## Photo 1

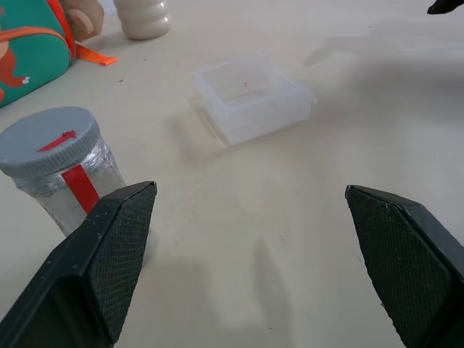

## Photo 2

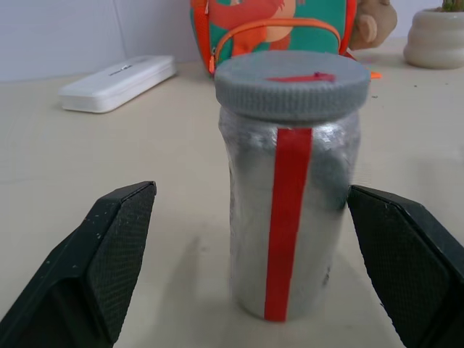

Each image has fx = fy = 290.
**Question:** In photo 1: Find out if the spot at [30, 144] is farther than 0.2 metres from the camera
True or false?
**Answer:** false

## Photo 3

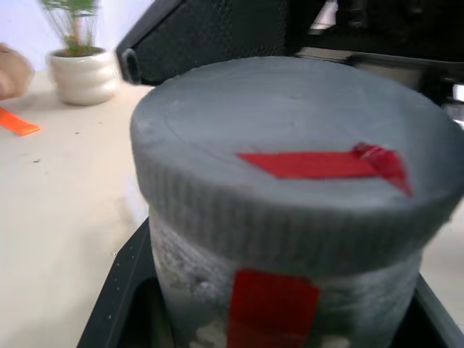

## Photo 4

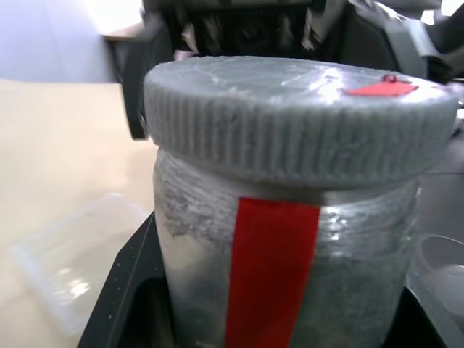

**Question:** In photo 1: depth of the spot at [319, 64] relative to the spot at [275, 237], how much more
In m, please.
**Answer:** The depth of the spot at [319, 64] exceeds that of the spot at [275, 237] by 0.166 metres.

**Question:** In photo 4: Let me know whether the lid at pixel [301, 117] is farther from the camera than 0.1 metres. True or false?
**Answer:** false

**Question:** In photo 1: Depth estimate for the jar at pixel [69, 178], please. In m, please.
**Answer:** In camera coordinates, the jar at pixel [69, 178] has a depth of 0.120 metres.

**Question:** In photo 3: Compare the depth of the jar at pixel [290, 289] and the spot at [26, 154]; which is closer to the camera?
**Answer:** Of the jar at pixel [290, 289] and the spot at [26, 154], the one in front from the camera's view is the jar at pixel [290, 289].

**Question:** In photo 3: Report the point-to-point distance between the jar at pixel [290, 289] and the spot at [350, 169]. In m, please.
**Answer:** The direct distance between the jar at pixel [290, 289] and the spot at [350, 169] works out to 0.025 metres.

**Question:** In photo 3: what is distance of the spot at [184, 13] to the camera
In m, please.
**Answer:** The spot at [184, 13] has a depth from the camera of 0.062 metres.

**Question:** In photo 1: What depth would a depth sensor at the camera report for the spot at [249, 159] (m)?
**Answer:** The spot at [249, 159] is at a depth of 0.250 metres.

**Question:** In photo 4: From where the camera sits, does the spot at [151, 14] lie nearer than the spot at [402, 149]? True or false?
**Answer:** false

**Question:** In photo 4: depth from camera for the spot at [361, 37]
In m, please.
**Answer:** The spot at [361, 37] appears at a camera distance of 0.105 metres.

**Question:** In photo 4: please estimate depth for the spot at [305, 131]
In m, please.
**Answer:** Relative to the camera, the spot at [305, 131] sits at a depth of 0.048 metres.

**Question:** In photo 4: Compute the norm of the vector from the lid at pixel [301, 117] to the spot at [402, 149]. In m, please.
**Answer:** Taking depth into account, the lid at pixel [301, 117] and the spot at [402, 149] are 0.020 metres apart.

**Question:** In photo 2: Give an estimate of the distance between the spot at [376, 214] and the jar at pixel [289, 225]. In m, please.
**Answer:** Between the spot at [376, 214] and the jar at pixel [289, 225], the distance is 0.025 metres.

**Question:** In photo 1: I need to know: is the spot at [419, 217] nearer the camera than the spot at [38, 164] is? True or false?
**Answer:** true

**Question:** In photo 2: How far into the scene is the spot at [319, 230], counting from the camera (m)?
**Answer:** The estimated depth of the spot at [319, 230] from the camera is 0.092 metres.

